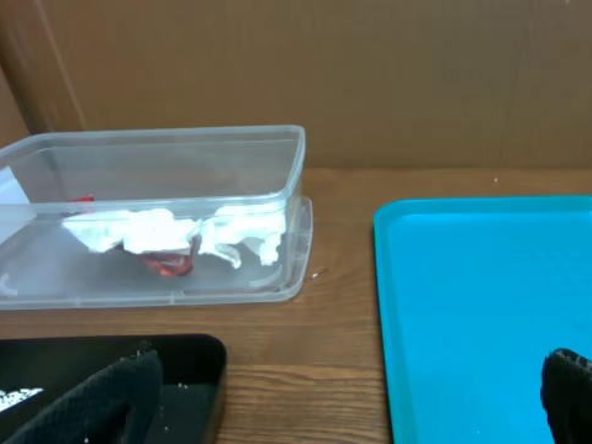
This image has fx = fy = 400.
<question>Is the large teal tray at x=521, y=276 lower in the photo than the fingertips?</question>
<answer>No</answer>
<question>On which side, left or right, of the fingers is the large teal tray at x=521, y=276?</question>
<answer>Right</answer>
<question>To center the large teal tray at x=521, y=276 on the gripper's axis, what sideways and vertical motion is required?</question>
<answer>Right: 16.0 cm, then down: 14.3 cm</answer>
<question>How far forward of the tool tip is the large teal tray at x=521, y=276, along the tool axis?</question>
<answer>About 25.2 cm</answer>
